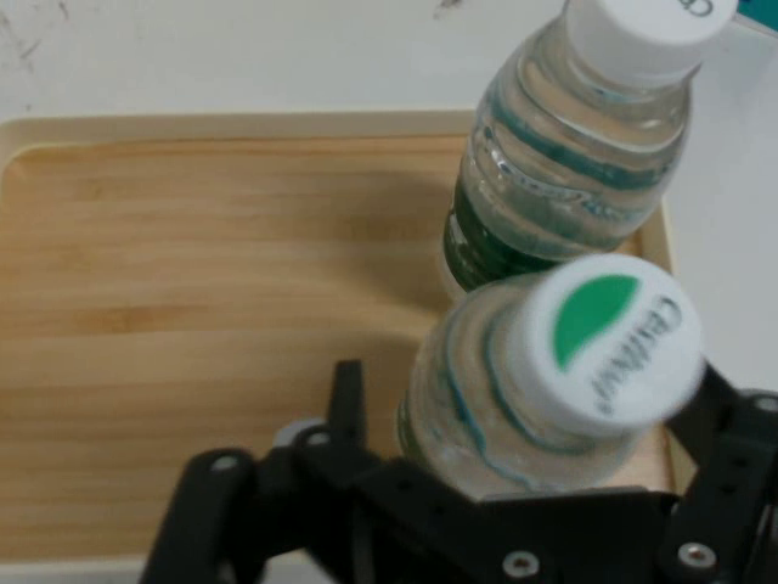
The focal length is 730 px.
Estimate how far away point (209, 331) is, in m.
0.316
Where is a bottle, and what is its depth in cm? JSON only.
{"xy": [576, 140], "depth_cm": 18.2}
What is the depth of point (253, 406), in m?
0.308
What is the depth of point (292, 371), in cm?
31.2
